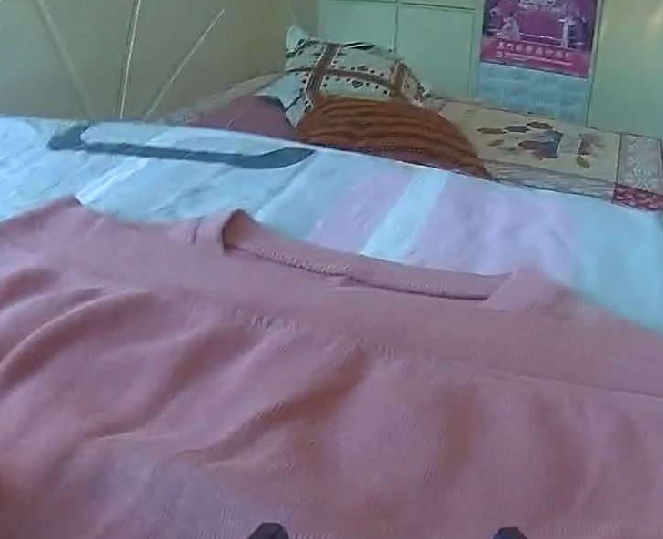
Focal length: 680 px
Query: closer to camera: the spot at pixel (400, 106) or the spot at pixel (504, 59)?
Options: the spot at pixel (400, 106) | the spot at pixel (504, 59)
Result: the spot at pixel (400, 106)
Query: Distance between the spot at pixel (268, 485) and the spot at pixel (504, 59) please
Options: 1644.6 cm | 434.8 cm | 845.6 cm | 223.6 cm
Result: 223.6 cm
Query: Report the depth value at the spot at pixel (10, 467).
Options: 13.9 cm | 22.1 cm
Result: 22.1 cm
Query: what depth is the spot at pixel (47, 66) at
Options: 48.8 cm | 77.6 cm | 30.7 cm | 123.3 cm
Result: 123.3 cm
Query: Which is at less depth: the spot at pixel (231, 166) or the spot at pixel (268, 485)?
Options: the spot at pixel (231, 166) | the spot at pixel (268, 485)
Result: the spot at pixel (268, 485)
Query: What's the z-distance of the spot at pixel (234, 166) from the camera?
Options: 23.3 cm | 50.6 cm
Result: 50.6 cm
